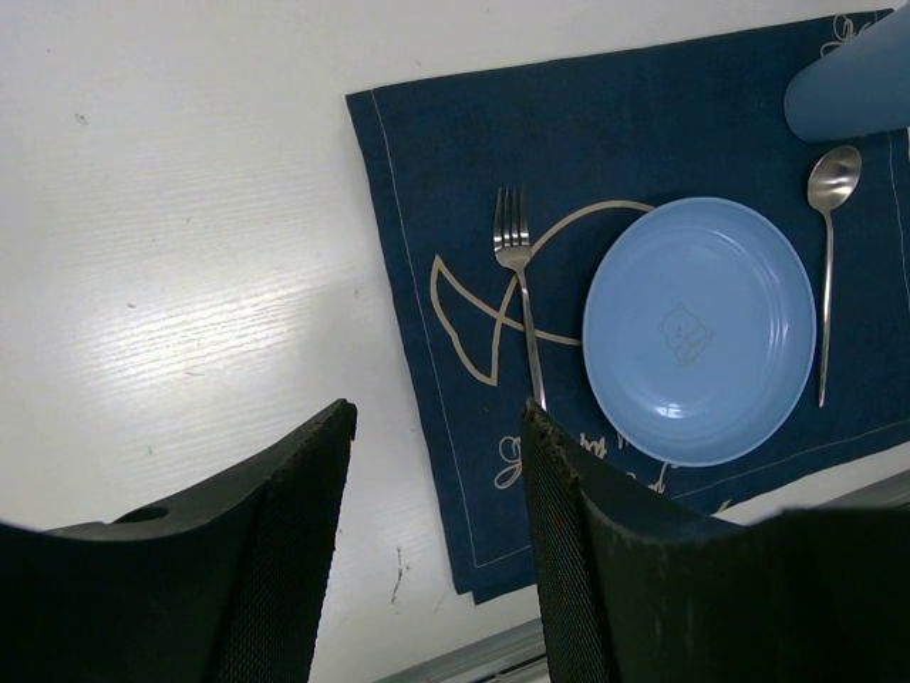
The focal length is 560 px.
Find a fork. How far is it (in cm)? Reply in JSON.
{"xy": [509, 221], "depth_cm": 39.4}
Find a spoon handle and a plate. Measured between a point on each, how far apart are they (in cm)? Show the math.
Spoon handle: at (829, 228), depth ≈ 45.8 cm
Plate: at (700, 333), depth ≈ 43.6 cm
Difference across the image ≈ 14.7 cm
Depth difference = 45.8 − 43.6 = 2.2 cm
Distance = √(difference across the image² + depth difference²) = √(14.7² + 2.2²) = 14.9 cm
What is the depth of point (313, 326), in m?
0.371
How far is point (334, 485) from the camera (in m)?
0.128
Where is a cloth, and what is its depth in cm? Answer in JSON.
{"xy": [605, 135], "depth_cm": 40.9}
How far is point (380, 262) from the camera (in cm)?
37.9
